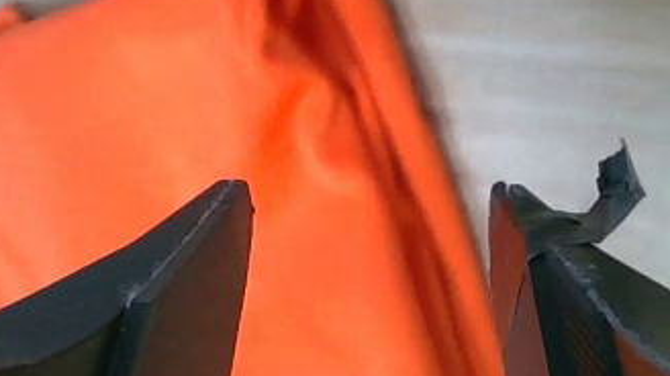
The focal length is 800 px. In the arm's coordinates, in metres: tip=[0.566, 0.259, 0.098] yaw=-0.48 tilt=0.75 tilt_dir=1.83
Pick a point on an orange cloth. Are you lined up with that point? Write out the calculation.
Orange cloth: pixel (252, 62)
Where the gripper would land if lowered vertically: (515, 94)
Error right in the picture: about -0.058 m
Error up in the picture: about 0.008 m
Picture right, in the arm's axes = (cos(yaw), sin(yaw)) = (cos(-0.48), sin(-0.48)) = (0.887, -0.462)
Picture up, in the arm's axes = (-sin(yaw), cos(yaw)) = (0.462, 0.887)
Move = error right * picture right + error up * picture up = -0.058 * (0.887, -0.462) + 0.008 * (0.462, 0.887) = (-0.048, 0.034) m
Target = tip + move = (0.566, 0.259) + (-0.048, 0.034) = (0.518, 0.293) m
Length of the move = sqrt((-0.048)^2 + 0.034^2) = 0.059 m
Lined up (within 0.02 m)? 0.059 >= 0.02, so no
